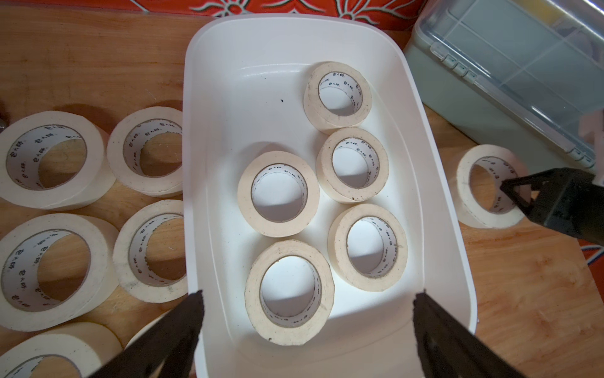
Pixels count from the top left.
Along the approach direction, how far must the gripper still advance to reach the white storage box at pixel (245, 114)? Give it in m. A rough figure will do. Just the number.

0.30

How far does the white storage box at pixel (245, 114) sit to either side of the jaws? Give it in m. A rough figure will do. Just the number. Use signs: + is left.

0.10

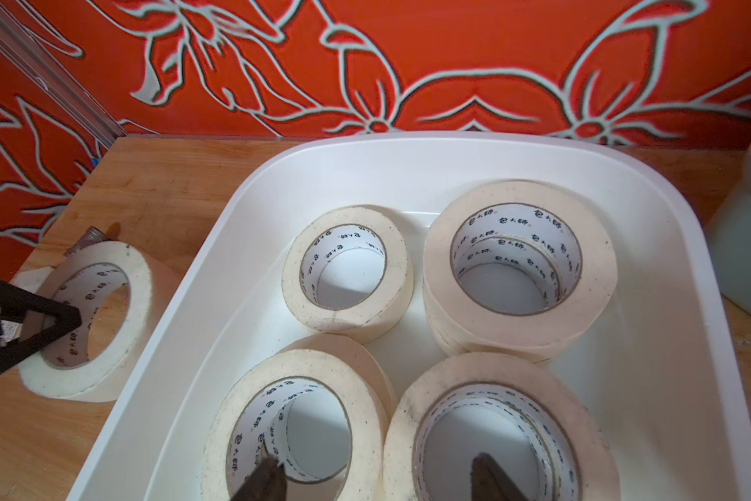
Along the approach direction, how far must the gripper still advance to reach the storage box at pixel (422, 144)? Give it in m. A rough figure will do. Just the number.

0.23

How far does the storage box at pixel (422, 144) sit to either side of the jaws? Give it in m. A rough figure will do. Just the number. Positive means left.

-0.04

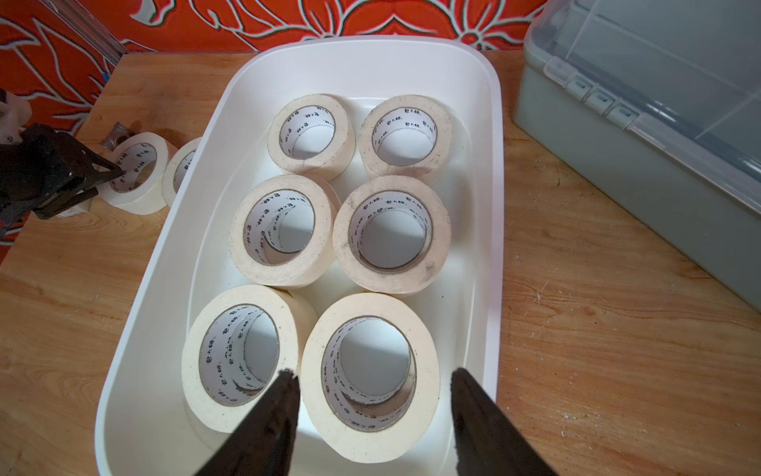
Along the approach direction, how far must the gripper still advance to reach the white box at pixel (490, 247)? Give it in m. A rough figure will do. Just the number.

0.13

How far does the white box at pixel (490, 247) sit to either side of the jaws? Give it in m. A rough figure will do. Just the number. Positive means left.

-0.10

